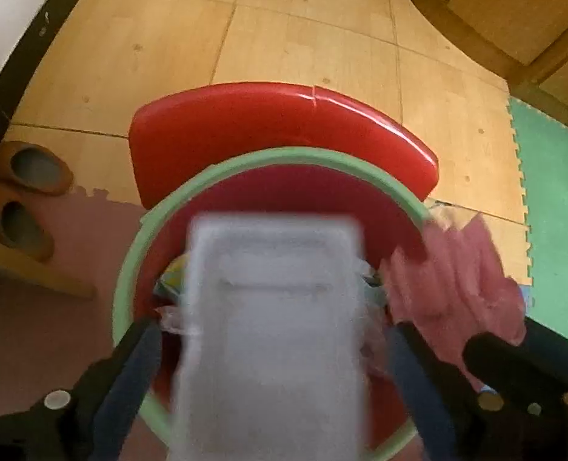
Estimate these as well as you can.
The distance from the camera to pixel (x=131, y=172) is 742 millimetres.
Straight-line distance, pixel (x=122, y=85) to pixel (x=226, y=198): 689 millimetres.
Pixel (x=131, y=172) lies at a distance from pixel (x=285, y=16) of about 631 millimetres.
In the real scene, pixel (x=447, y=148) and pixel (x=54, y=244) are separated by 986 millimetres, point to point.
